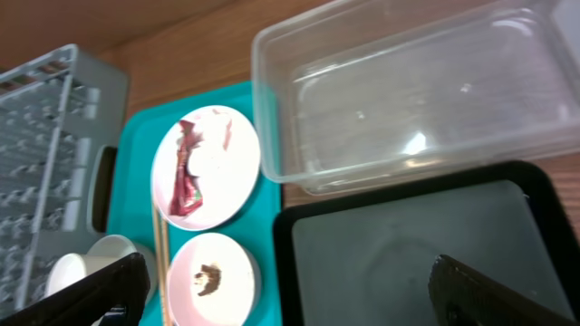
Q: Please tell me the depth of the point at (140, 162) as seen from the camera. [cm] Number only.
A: 50.4
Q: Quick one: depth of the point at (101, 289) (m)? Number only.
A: 0.072
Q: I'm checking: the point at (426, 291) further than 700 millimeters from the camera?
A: no
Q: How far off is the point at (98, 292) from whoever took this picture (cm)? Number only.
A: 7.1
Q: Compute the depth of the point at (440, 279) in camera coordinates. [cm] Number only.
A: 8.9
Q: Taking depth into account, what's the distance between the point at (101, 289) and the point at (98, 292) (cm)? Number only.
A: 0.1
